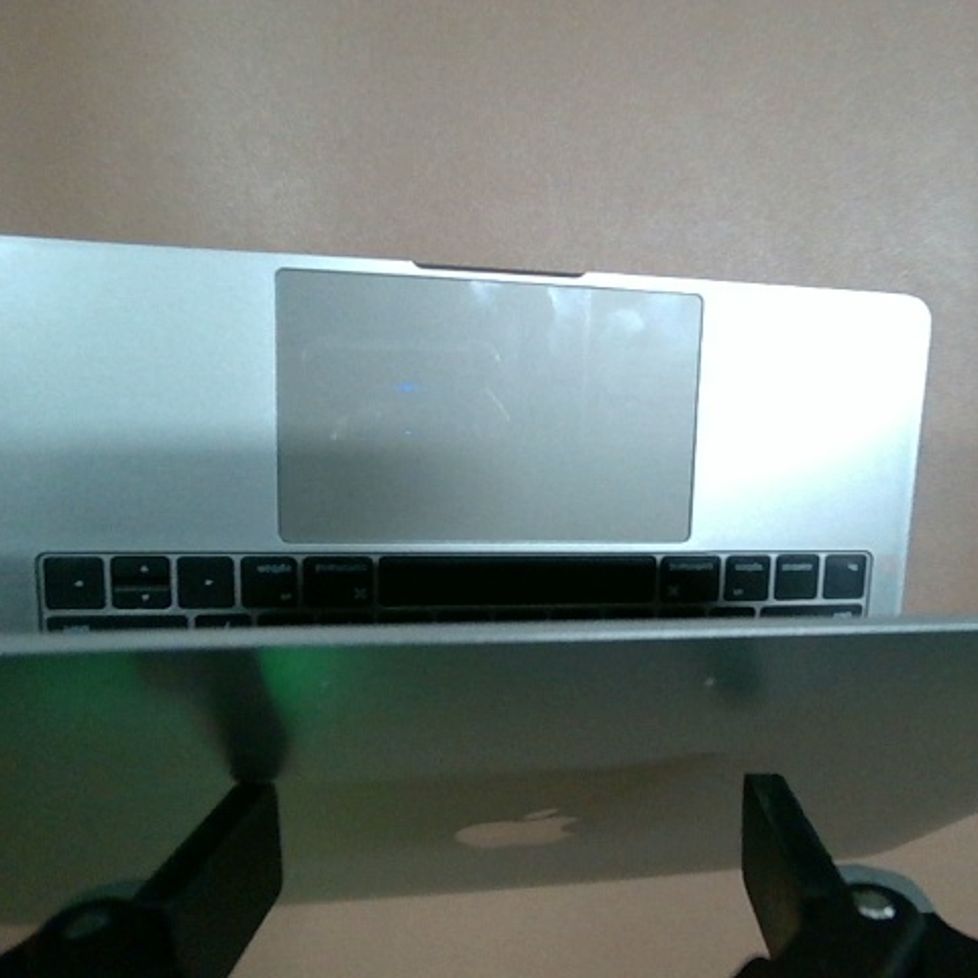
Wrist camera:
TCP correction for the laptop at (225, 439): Left by 9.3 cm, up by 7.3 cm
